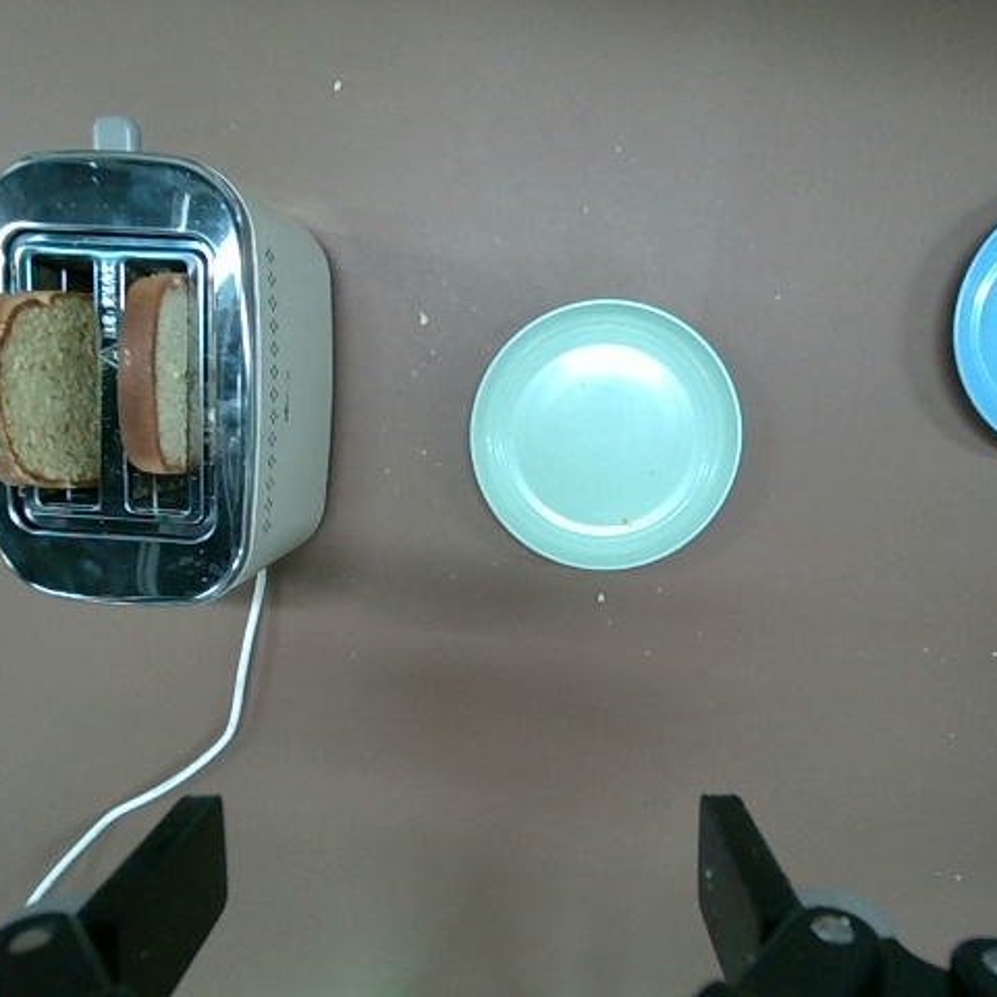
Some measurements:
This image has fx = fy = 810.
- How far does the hand have to reach forward to get level with the toaster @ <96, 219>? Measure in inches. Round it. Tell me briefly.
- The toaster: 11 in.
- Compute the distance along the gripper's forward axis from the finger tips to the slice @ <32, 358>. Measure in inches. Round it. Tell me briefly.
- Still 10 in.
- you need to point at the toaster - up or down in your camera picture? Tell me briefly.
- Needs to go up.
- What's the tool-frame vertical offset between the gripper's line and the slice @ <32, 358>? Measure in inches. Round it. Tell me briefly.
- Looks like 5 in up.
- how far is the slice @ <32, 358> off the gripper centerline, left or right? Measure in inches. Round it. Tell me briefly.
- 9 in to the left, more or less.
